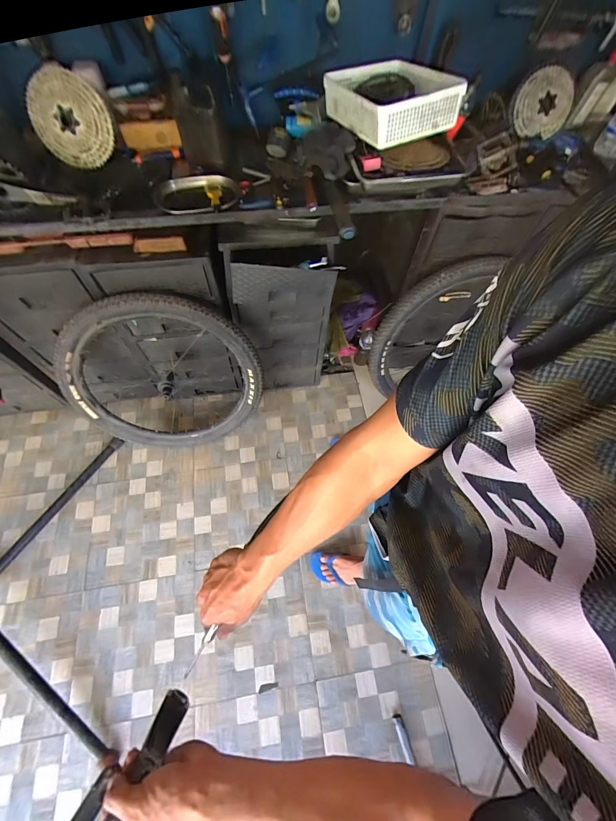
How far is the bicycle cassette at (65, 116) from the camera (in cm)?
86.4
